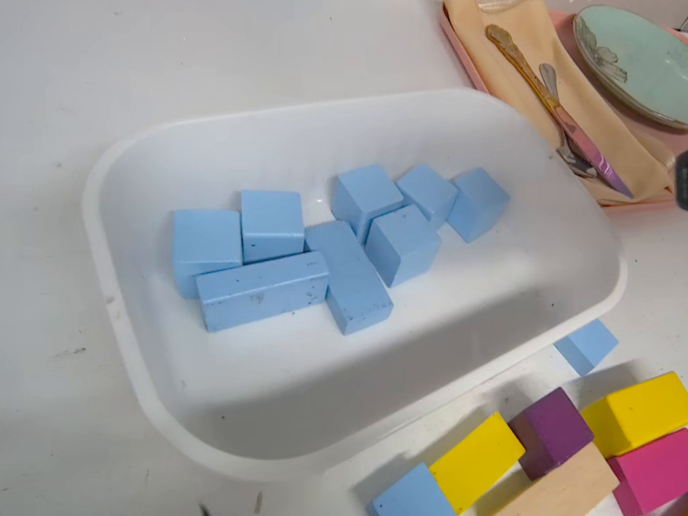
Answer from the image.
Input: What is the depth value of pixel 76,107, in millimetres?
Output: 313mm.
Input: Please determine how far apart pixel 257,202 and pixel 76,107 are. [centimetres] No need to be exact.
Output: 14cm.
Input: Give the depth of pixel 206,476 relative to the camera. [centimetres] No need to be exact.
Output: 20cm.
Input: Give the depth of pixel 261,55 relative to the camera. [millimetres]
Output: 377mm.
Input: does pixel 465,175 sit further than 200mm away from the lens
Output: Yes.
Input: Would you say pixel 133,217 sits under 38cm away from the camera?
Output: Yes.
